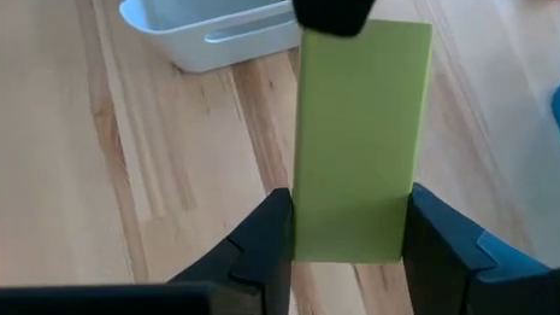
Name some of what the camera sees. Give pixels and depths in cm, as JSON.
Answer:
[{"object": "yellow-green oblong block", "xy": [360, 135], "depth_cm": 9.3}]

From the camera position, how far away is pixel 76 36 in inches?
11.50

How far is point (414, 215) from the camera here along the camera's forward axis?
0.087 meters

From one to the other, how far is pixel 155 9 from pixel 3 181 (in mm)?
160

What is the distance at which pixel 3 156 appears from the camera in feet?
0.911

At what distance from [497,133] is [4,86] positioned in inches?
14.34

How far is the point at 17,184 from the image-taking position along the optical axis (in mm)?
275

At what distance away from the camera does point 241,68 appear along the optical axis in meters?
0.291

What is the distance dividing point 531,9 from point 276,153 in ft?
0.802

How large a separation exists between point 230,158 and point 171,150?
4.2 centimetres

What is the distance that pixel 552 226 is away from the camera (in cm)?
27.8

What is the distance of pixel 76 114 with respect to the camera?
0.283 meters

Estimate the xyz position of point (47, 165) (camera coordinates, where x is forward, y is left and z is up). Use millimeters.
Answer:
(277, 159, -5)

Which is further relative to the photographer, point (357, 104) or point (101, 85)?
point (101, 85)

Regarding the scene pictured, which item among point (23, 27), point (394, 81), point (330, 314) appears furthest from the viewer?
point (23, 27)

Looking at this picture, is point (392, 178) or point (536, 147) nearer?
point (392, 178)

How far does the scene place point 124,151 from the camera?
280 millimetres

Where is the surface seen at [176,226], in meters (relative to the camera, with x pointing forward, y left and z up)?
(0.273, 0.070, -0.046)
